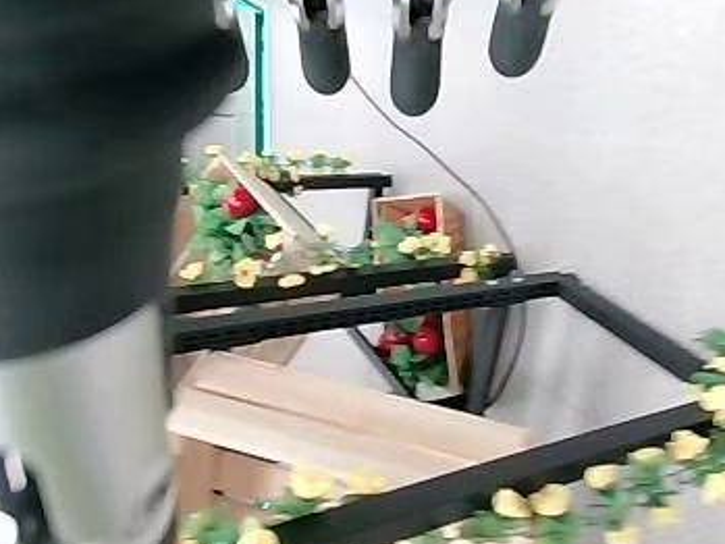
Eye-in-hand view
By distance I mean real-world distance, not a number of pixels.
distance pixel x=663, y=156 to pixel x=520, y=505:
48.6 centimeters
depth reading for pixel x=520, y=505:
58.4 centimeters
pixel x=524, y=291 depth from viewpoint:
95.2 centimeters
